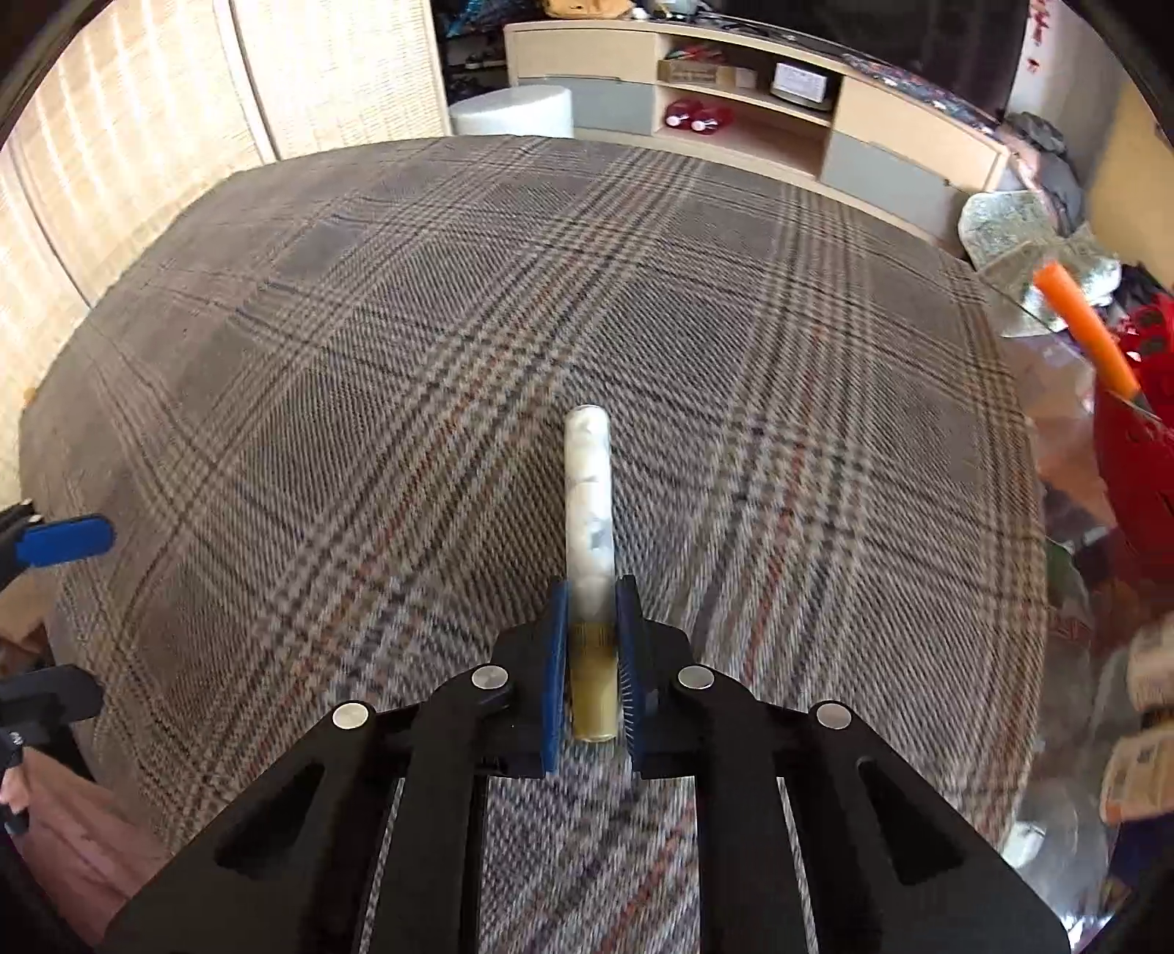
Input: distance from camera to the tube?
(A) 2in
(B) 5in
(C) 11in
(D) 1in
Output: B
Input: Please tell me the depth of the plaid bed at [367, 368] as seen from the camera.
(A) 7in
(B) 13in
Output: A
